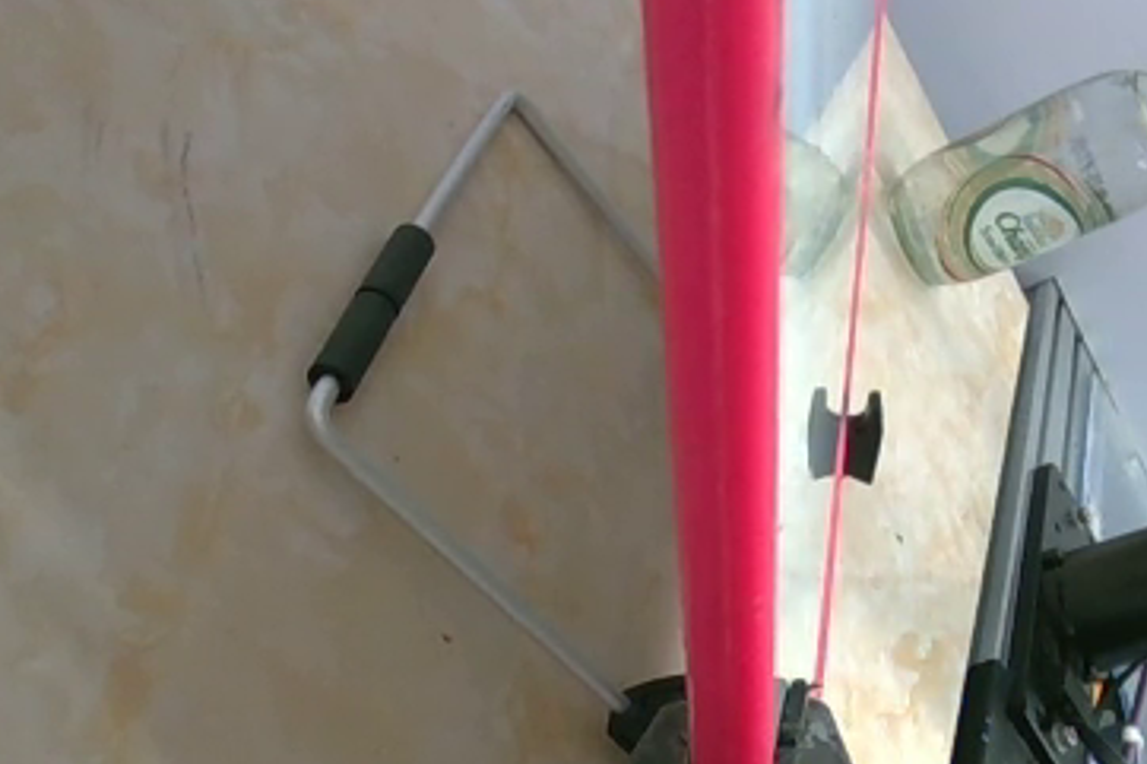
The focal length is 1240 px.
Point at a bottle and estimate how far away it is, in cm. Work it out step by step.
Pixel: (1101, 150)
Edges: (1049, 96), (1107, 223)
Apparent span = √((1107 − 1049)² + (223 − 96)²) = 140 px
True span ≈ 6.5 cm
Depth = focal length × true span ÷ apparent span = 1240 × 6.5 ÷ 140 = 57.6 cm
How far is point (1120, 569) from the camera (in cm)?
58.6
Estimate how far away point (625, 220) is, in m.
0.391
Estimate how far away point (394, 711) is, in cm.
26.0
